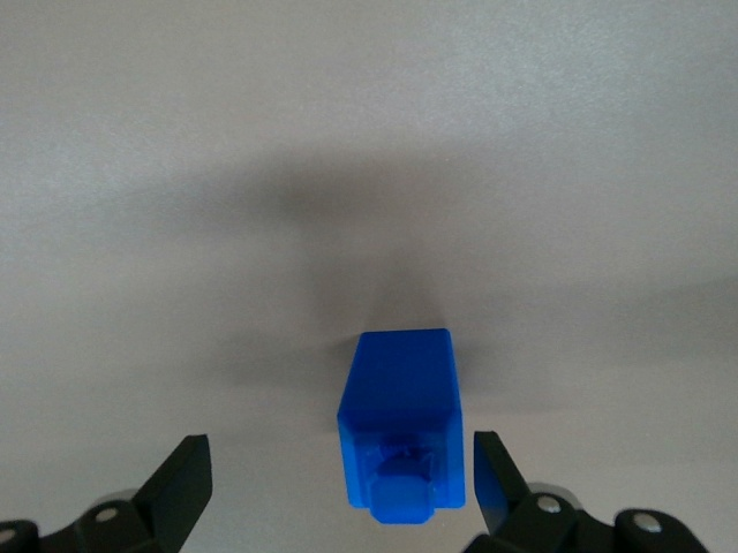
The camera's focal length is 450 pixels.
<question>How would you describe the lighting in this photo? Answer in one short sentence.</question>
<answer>The lighting is fairly dim and casts soft shadows on the surface.</answer>
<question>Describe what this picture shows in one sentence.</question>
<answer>A blue plastic-looking object with a rounded knob on its near end sits on a plain grey surface, with the black fingers of a gripper on either side at the bottom of the view.</answer>
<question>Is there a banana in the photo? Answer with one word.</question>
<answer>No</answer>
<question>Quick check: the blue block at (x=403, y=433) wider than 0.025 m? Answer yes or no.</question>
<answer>yes</answer>
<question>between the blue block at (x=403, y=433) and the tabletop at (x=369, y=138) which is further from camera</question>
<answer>That's the tabletop.</answer>
